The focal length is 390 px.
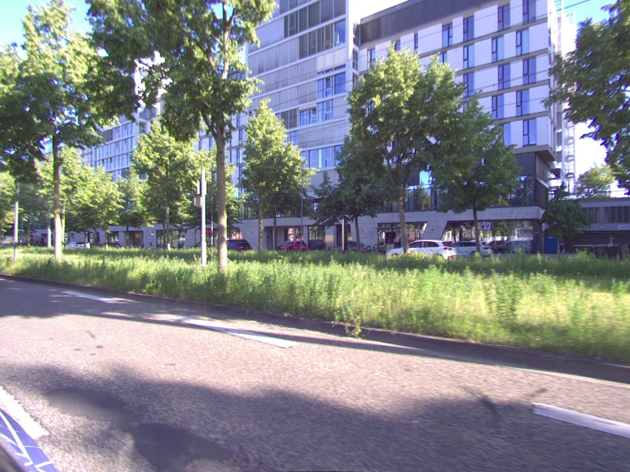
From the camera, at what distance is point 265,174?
79.8ft

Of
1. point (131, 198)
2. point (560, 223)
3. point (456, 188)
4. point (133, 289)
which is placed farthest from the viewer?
point (131, 198)

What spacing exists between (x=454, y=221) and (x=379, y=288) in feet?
122

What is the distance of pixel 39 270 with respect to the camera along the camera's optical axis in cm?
1414

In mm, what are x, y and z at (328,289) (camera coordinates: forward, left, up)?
(7746, -263, -1030)

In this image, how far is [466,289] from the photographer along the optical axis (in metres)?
6.37

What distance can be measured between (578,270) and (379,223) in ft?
115

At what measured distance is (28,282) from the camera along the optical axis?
13651mm

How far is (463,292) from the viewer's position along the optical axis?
6.32 metres

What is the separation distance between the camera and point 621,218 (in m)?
41.8

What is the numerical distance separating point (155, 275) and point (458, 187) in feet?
74.4

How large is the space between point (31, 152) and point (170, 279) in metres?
11.7

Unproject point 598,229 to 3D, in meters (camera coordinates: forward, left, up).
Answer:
(42.62, -31.22, 0.69)

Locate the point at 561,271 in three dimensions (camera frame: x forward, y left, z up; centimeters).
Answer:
(1283, -815, -114)

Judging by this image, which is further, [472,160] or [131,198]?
[131,198]

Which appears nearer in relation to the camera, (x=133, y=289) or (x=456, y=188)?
(x=133, y=289)

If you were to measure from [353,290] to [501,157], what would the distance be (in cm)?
2422

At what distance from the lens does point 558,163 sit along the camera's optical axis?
138ft

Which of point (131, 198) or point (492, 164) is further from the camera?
point (131, 198)

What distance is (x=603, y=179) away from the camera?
1810 inches

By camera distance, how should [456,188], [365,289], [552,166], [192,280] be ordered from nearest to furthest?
[365,289]
[192,280]
[456,188]
[552,166]

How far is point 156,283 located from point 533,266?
12.3 metres

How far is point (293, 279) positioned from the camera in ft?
25.1
